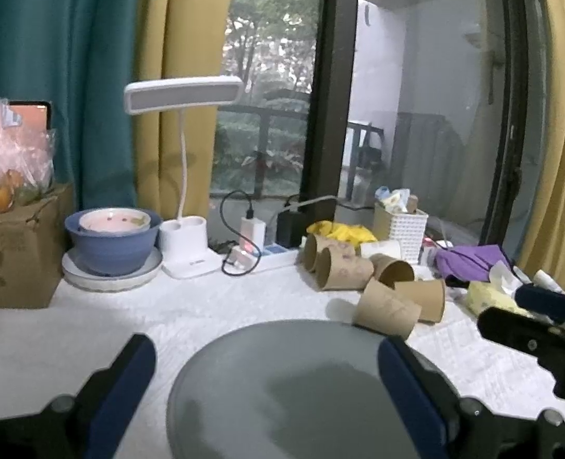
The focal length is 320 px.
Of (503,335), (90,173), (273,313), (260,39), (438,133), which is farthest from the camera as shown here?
(438,133)

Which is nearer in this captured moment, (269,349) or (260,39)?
(269,349)

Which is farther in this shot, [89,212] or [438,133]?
[438,133]

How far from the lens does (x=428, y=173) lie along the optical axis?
36.75 inches

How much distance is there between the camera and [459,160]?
98.9cm

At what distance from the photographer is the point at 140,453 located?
0.193 meters

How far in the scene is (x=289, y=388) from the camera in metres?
0.299

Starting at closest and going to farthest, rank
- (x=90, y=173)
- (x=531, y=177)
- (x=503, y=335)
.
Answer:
(x=503, y=335)
(x=90, y=173)
(x=531, y=177)

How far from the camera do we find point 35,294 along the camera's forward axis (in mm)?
327

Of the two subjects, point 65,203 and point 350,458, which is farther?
point 65,203

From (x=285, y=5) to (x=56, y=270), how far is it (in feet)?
2.359

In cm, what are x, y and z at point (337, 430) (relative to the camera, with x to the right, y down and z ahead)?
(5.4, 18.2, 25.0)

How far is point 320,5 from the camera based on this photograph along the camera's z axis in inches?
25.30

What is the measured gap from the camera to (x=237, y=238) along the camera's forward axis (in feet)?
2.169

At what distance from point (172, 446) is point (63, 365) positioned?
0.157m

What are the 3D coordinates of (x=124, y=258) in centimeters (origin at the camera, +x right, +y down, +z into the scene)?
(-23.5, 4.0, 43.5)

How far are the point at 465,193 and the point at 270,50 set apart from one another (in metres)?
0.859

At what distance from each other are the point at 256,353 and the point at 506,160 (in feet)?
3.908

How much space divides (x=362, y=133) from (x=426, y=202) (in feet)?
1.188

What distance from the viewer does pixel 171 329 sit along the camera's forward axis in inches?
14.54

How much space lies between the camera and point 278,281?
55.0 centimetres

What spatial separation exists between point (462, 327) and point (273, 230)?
39.8 centimetres

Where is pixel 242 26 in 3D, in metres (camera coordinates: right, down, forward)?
(-0.080, -0.449, 0.601)
